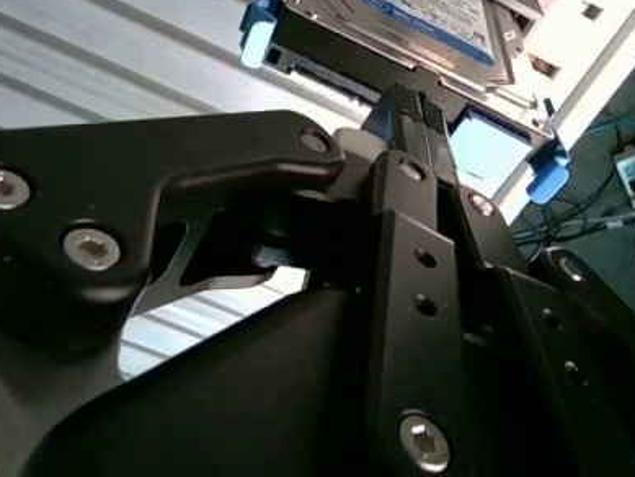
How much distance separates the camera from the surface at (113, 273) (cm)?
about 7.3 centimeters
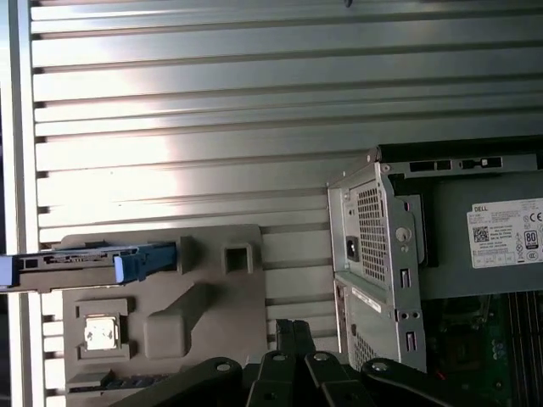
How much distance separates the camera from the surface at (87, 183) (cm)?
about 37.4 centimeters
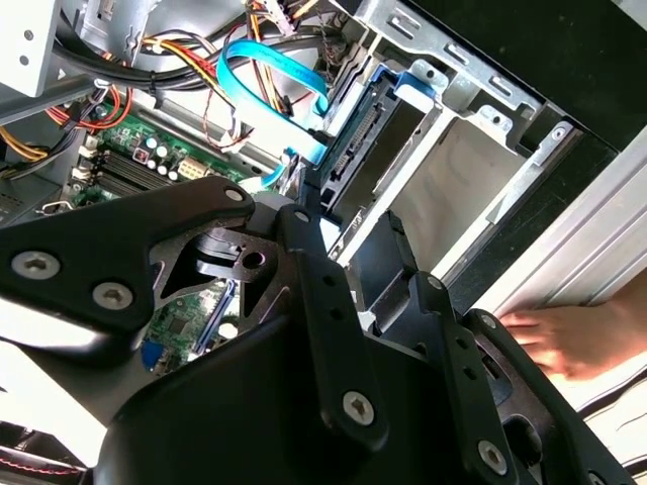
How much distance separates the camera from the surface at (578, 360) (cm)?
about 38.4 centimeters
